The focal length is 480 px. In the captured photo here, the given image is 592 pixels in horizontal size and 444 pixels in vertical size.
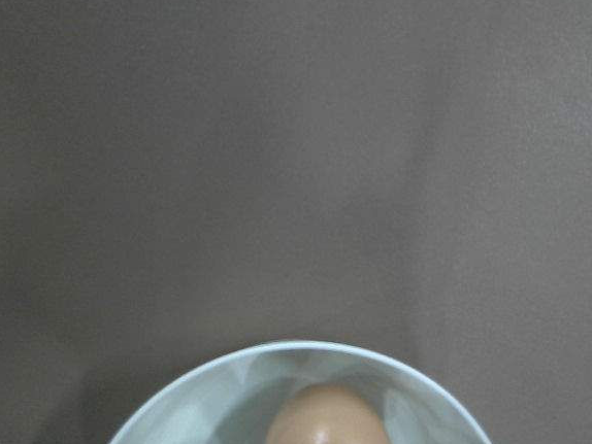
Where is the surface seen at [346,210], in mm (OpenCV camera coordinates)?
(18, -4, 172)

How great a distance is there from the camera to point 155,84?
0.545ft

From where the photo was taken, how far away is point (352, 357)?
16.2 centimetres

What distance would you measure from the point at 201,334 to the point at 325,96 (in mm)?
95

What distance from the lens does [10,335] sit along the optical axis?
0.540ft

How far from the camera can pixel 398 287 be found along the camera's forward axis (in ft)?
0.571

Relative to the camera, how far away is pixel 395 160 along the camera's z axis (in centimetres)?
17.3

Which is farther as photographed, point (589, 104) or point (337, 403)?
point (589, 104)

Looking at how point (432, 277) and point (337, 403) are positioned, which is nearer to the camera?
point (337, 403)

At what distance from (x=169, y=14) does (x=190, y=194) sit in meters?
0.062

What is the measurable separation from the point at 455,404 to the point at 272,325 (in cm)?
6.5

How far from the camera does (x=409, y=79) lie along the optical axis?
172 mm

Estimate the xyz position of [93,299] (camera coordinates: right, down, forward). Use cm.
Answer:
(-7.0, 2.7, 16.6)

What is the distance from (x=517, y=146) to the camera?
0.176m

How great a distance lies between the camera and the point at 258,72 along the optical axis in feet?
0.553

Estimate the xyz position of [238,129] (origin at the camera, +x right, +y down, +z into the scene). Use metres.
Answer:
(-0.020, -0.033, 0.169)

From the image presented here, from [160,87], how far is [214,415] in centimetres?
11.5

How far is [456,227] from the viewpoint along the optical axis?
17.5 centimetres

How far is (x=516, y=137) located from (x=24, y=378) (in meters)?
0.194
